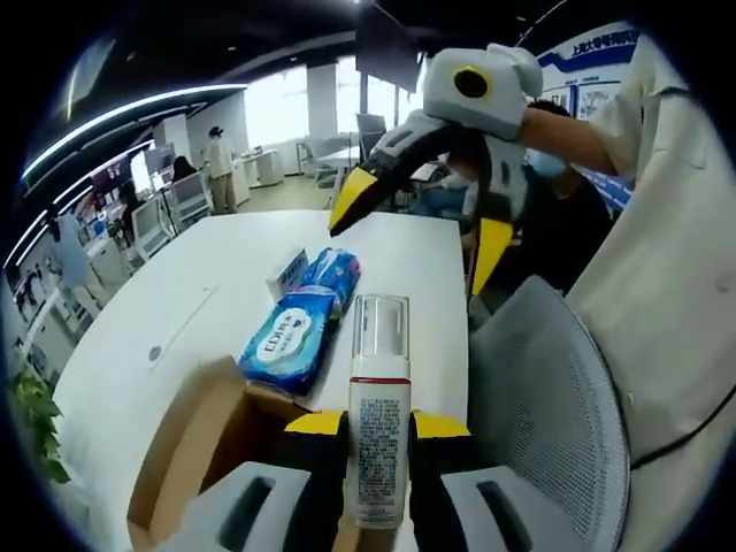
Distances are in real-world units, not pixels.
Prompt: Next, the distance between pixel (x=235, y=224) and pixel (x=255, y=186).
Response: Approximately 154.4 in

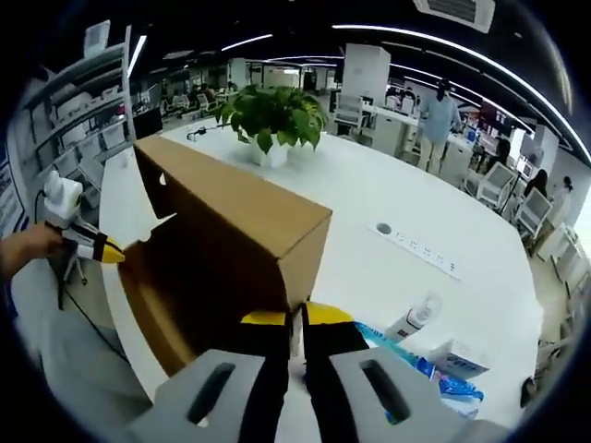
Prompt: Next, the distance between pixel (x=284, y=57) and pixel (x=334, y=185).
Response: Approximately 257.8 in

